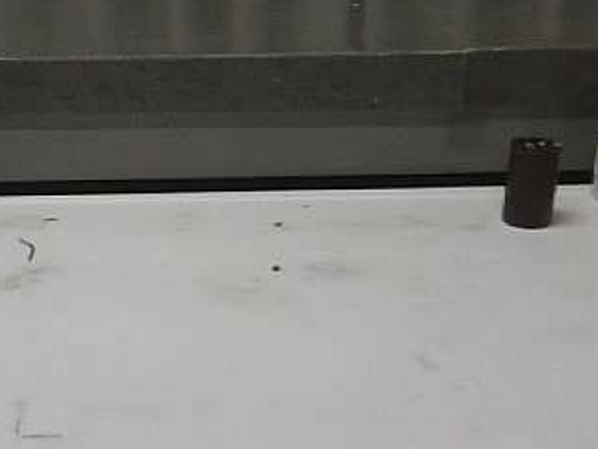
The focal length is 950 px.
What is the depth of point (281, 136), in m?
0.656
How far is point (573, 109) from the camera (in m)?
0.637
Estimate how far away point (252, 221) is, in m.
0.620
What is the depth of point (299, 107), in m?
0.630
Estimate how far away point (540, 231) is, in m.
0.587
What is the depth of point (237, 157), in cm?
66.2
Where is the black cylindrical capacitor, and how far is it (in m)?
(533, 165), 0.576 m
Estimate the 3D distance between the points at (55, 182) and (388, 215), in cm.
23.0
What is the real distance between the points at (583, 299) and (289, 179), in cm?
23.0
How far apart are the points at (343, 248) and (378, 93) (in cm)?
11.7
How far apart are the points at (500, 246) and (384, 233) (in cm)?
7.0
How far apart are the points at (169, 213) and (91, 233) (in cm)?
5.7
